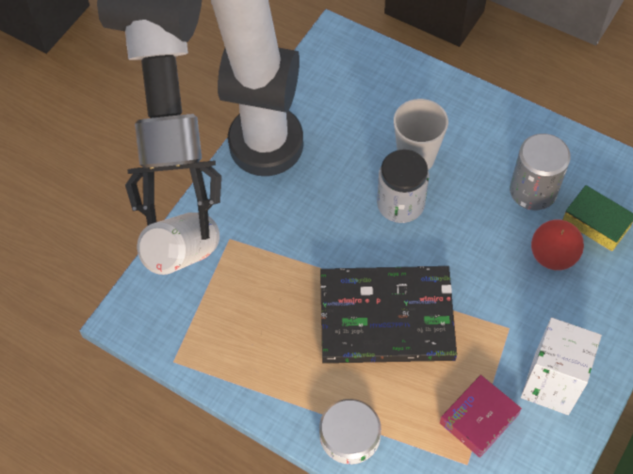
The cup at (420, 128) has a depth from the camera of 1.68 m.
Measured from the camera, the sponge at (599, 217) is 1.60 m away.
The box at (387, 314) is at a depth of 1.54 m.
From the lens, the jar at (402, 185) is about 1.55 m away.
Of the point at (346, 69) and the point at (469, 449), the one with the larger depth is the point at (346, 69).
